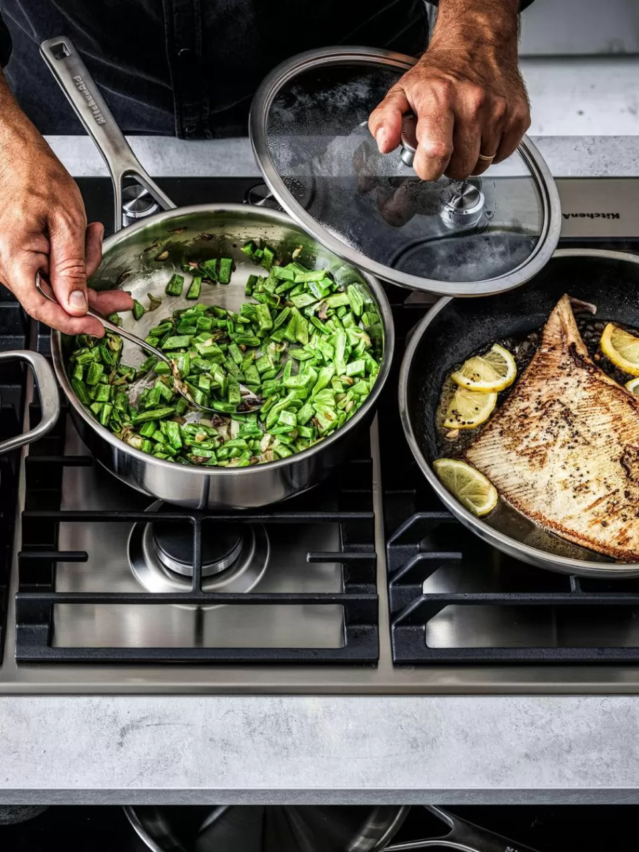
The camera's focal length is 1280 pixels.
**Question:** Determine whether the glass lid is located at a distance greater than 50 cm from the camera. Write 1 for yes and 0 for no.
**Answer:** 1

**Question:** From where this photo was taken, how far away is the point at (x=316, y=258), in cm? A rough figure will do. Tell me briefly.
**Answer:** Somewhere near 99 cm.

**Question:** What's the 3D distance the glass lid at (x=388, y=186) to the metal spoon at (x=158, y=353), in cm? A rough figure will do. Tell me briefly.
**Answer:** I get 21 cm.

